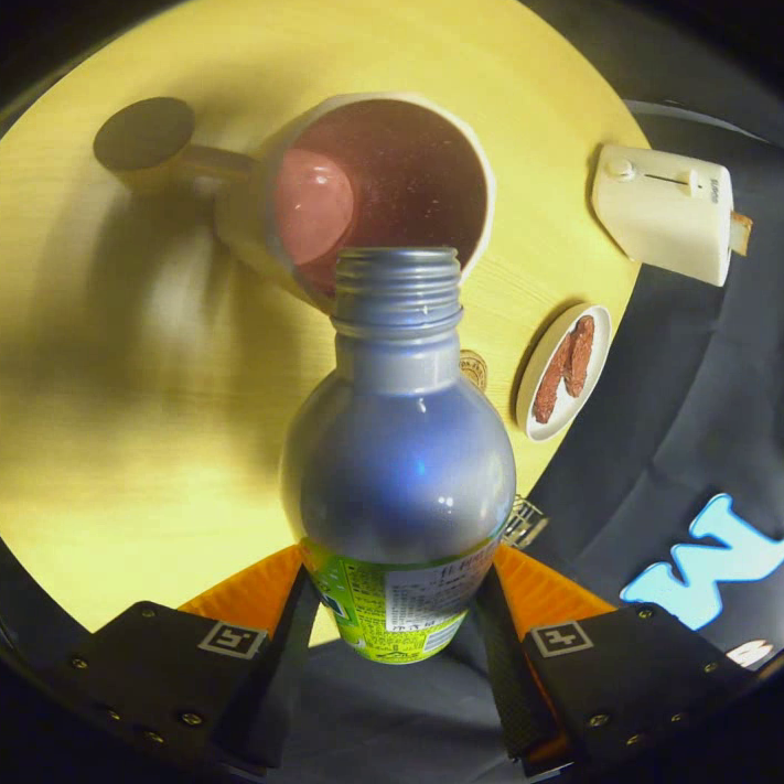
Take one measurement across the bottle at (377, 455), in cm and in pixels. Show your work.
Physical size: about 5.6 cm
Edges: (282, 455), (512, 455)
Size in the image = 512 - 282 = 230 px
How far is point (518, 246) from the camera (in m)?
0.297
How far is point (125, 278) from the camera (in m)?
0.146
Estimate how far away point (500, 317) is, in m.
0.330
